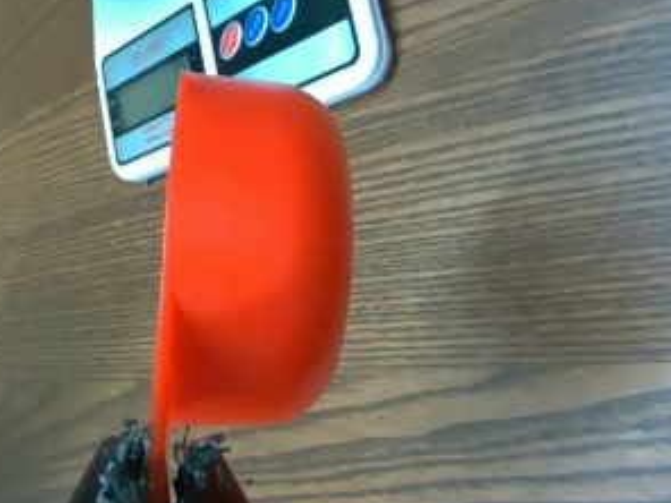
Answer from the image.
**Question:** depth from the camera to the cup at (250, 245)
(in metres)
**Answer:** About 0.093 metres

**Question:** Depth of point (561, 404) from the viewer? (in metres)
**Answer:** About 0.232 metres

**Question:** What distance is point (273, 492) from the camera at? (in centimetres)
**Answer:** About 29.1 centimetres

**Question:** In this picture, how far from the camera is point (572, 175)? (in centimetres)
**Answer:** About 23.4 centimetres

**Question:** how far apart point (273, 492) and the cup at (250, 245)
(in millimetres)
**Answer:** About 220 millimetres

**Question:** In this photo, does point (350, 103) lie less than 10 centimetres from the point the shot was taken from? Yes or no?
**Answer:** No

